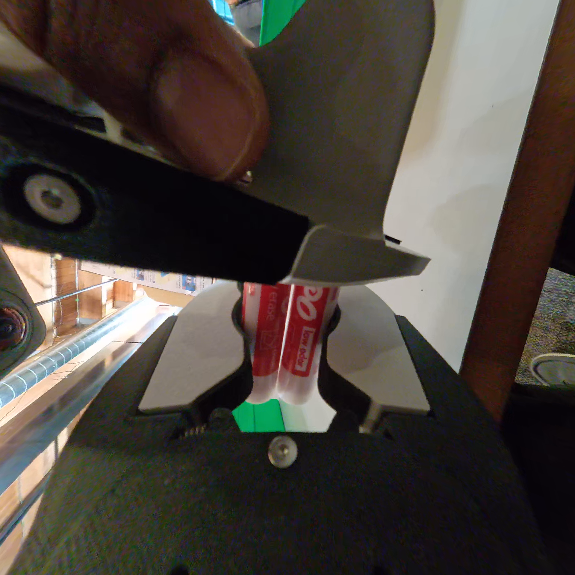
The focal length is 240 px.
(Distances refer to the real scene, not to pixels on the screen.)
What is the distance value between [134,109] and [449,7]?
0.646ft

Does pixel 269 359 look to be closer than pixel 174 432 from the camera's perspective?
No

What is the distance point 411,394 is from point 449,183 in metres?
0.112

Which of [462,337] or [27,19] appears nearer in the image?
[27,19]

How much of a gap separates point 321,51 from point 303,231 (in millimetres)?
33

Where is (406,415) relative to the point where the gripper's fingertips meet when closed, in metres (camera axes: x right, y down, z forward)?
(0.032, 0.041, -0.084)

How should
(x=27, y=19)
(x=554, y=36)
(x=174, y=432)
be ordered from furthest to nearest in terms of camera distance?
(x=554, y=36) → (x=174, y=432) → (x=27, y=19)

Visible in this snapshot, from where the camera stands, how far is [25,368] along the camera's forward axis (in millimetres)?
2339

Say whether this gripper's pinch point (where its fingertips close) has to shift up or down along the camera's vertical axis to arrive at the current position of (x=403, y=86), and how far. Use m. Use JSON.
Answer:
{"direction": "up", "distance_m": 0.031}

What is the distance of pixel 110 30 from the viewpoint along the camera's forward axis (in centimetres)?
3.3

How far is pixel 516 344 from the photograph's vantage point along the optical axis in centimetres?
10.9

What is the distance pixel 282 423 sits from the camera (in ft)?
1.357

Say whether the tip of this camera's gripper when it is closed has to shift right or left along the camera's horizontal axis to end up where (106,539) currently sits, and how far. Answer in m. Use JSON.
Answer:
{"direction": "left", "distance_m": 0.028}

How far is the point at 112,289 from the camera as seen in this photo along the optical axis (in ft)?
16.063

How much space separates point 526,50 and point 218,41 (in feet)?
0.424

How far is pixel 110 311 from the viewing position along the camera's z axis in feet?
15.604

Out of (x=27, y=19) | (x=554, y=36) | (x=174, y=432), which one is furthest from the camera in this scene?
(x=554, y=36)

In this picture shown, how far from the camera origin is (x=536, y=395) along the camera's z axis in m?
0.131

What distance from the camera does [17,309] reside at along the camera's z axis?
9.1 centimetres

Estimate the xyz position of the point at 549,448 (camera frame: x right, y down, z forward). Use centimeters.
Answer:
(13.0, 8.0, 11.9)

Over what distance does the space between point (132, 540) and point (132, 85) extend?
72mm

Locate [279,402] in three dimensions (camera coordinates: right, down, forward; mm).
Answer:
(-16, 222, 468)

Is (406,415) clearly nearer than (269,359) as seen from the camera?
Yes

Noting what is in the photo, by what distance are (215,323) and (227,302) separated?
1.3 centimetres

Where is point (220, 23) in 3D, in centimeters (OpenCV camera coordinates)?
(-1.0, -4.0, 3.7)

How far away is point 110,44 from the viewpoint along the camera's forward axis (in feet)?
0.111

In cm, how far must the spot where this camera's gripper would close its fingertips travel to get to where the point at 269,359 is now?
6.0
